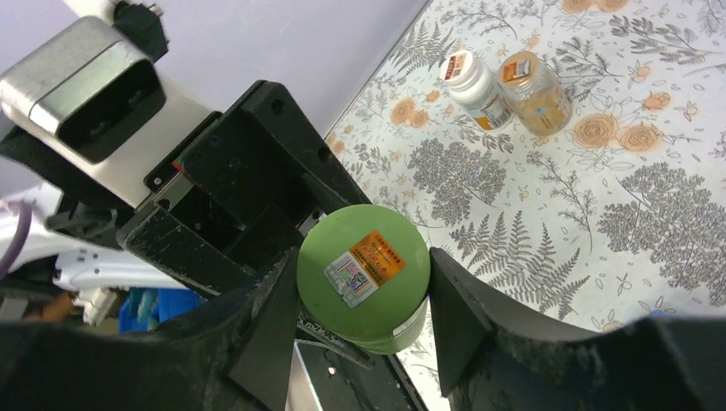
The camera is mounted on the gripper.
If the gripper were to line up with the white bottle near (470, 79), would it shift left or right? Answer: Right for the white bottle near (470, 79).
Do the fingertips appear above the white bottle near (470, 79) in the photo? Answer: No.
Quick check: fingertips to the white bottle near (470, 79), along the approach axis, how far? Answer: Around 0.271 m to go.
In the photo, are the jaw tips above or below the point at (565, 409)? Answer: The jaw tips appear above the point at (565, 409) in the photo.
